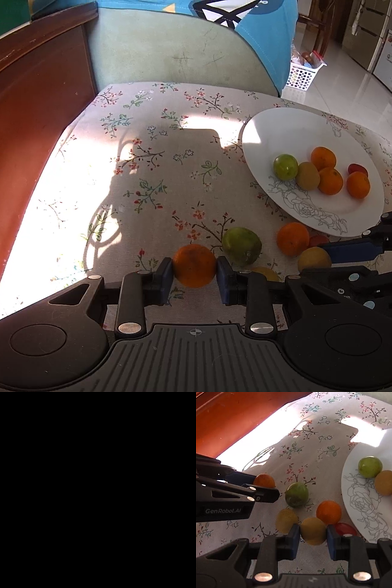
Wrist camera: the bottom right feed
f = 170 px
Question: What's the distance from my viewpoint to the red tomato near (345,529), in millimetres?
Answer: 173 millimetres

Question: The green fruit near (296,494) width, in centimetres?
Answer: 2.9 centimetres

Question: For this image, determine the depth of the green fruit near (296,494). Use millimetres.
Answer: 202 millimetres

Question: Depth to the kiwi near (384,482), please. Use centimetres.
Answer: 17.8 centimetres

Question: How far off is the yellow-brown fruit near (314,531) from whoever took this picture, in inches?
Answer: 5.4 inches

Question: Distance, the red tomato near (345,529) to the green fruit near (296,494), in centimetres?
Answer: 7.1 centimetres

